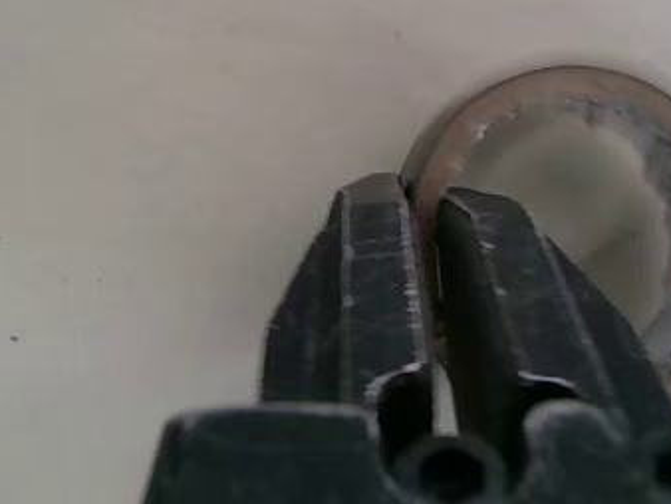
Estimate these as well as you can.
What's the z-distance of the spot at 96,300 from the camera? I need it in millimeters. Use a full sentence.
Along the camera's viewing axis, the spot at 96,300 is 116 mm out.
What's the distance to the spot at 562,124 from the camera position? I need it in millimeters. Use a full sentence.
The distance between the lens and the spot at 562,124 is 121 mm.
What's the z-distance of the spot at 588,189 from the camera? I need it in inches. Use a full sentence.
The estimated depth of the spot at 588,189 from the camera is 4.9 in.
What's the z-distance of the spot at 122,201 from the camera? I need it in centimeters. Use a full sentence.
The spot at 122,201 appears at a camera distance of 11.6 cm.
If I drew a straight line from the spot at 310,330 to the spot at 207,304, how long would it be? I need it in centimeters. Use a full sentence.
The actual distance between the spot at 310,330 and the spot at 207,304 is close to 4.7 cm.
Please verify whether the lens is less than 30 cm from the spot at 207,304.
yes
